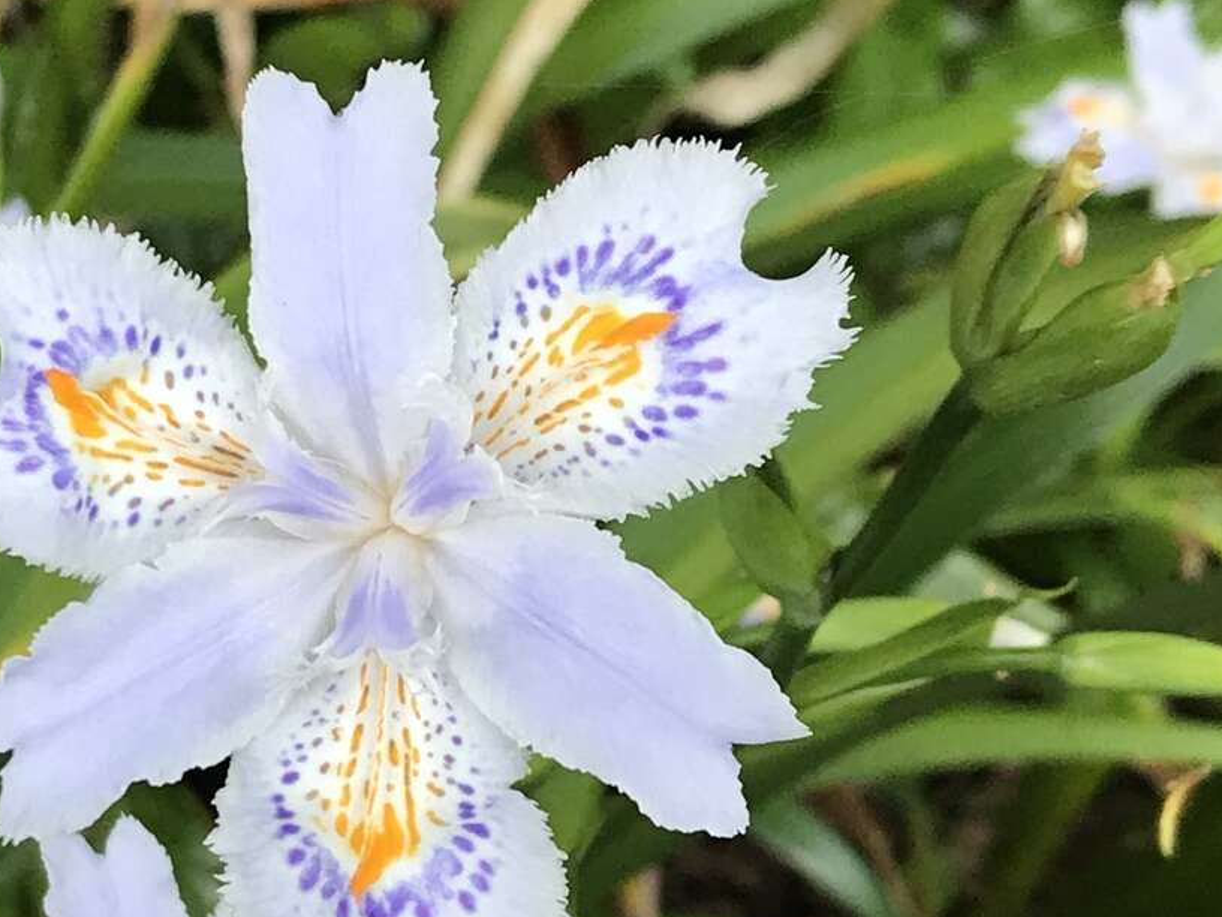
- what is distance of the fringed iris flower located at (381, 534) to the camera
Give it in millimeters. Just the number.
= 153
- Distance from camera: which is greater, the surface at (867, 59) or the unopened green bud located at (1203, 672)?
= surface at (867, 59)
- How far is the pale lavender petal located at (351, 261) from where the picture was taken, in millimeters? Just the number.
= 147
- What's the camera's distance to the surface at (448, 351), in millimeters? Just the number.
= 148
- In three-dimensional space, how far apart are the fringed iris flower located at (381, 534) and the pale lavender petal located at (351, 261), in millimeters? Just the number.
= 16
- Estimate the camera's range to the surface at (417, 893). Give it in millimeters. Just the number.
= 149
